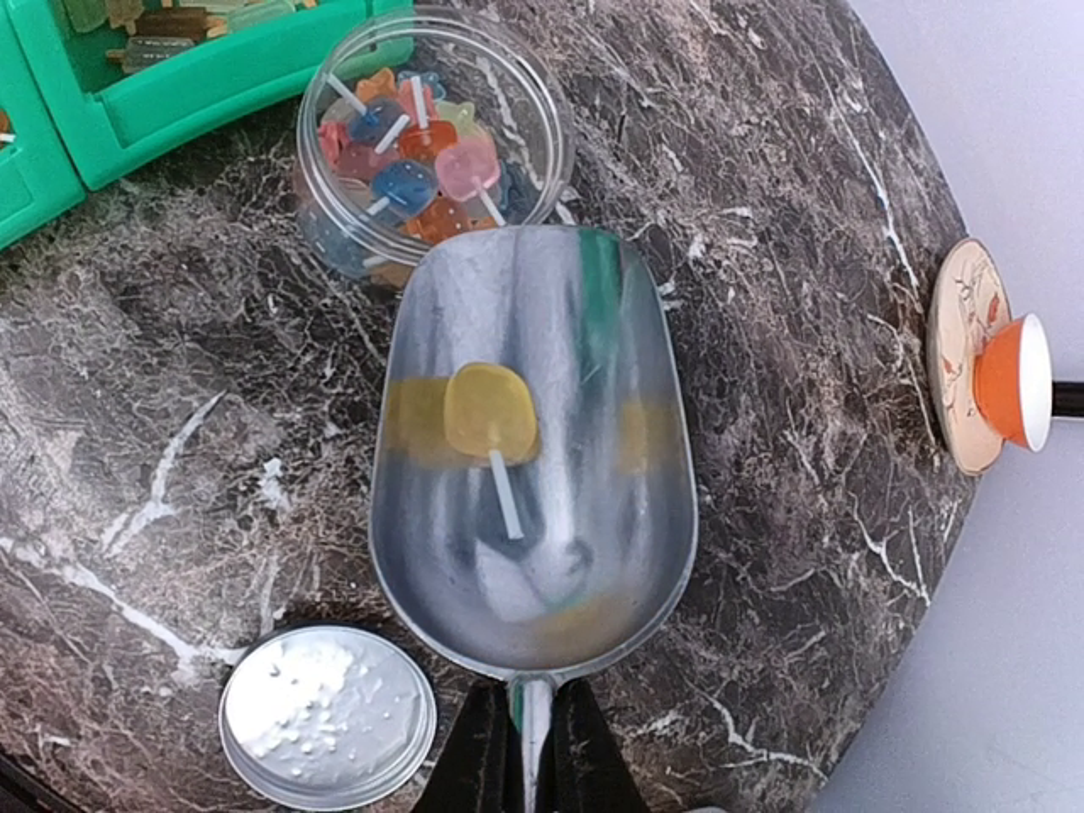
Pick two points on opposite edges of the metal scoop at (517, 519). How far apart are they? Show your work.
Physical size ≈ 5.6 cm
Edge pixels: (371, 519), (696, 519)
Size in pixels = 696 - 371 = 325 px
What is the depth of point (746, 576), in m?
0.29
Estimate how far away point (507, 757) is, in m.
0.07
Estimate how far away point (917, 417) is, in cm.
37.2
